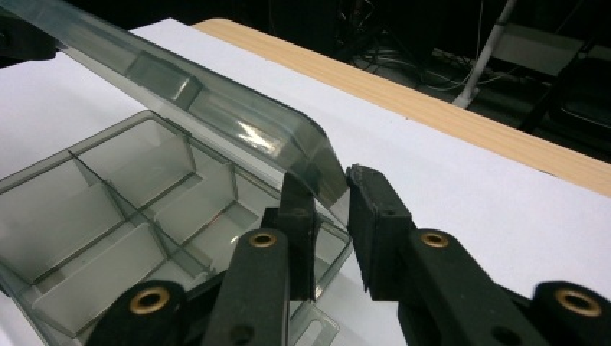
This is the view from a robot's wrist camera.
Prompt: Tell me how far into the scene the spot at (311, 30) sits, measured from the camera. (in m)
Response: 1.516 m

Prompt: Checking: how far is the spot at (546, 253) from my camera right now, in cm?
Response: 22.7 cm

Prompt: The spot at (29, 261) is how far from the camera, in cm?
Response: 18.2 cm

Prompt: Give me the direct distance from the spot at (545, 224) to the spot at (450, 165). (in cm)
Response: 8.5 cm

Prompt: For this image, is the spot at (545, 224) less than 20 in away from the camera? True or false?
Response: true

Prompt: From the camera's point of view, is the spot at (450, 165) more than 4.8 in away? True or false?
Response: true

